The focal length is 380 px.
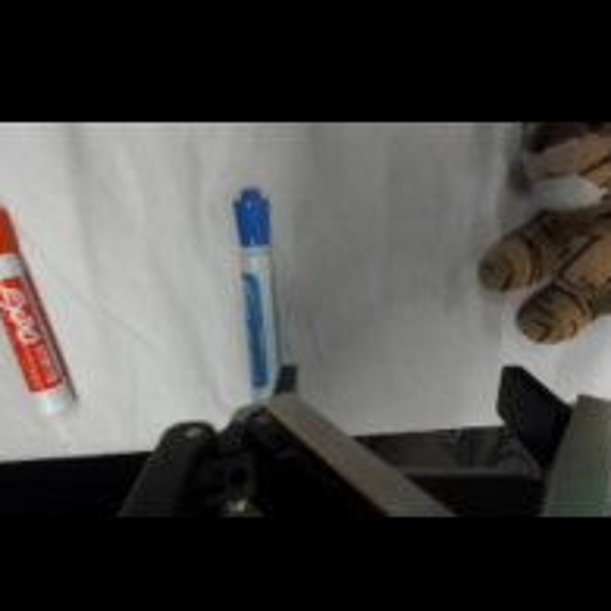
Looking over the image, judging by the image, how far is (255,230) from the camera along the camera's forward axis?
21.1 centimetres

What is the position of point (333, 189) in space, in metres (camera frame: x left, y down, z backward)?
(-0.016, -0.065, -0.217)

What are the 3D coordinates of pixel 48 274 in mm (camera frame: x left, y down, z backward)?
(145, -17, -223)

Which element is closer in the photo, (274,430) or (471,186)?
(274,430)

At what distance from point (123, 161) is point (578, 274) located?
23.6cm

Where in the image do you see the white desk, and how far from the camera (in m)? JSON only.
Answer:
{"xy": [396, 267], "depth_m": 0.228}

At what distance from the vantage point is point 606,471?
7.6 centimetres

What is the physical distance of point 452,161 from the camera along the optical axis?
214mm

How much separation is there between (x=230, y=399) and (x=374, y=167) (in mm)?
167

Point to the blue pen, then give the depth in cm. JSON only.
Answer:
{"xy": [255, 289], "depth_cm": 21.8}

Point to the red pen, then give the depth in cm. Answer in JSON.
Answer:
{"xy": [20, 324], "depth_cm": 21.7}

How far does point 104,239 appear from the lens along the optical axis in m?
0.220

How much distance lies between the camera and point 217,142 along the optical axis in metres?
0.209

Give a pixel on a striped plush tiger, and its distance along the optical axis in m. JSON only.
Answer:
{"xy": [600, 236], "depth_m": 0.170}

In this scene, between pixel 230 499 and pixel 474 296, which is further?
pixel 474 296

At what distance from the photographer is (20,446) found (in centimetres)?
25.0

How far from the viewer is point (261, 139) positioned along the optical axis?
0.209 m

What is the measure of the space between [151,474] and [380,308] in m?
0.174

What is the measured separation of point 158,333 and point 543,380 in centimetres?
25.5

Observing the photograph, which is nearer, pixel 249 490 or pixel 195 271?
pixel 249 490

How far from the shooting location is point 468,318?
23.7 centimetres
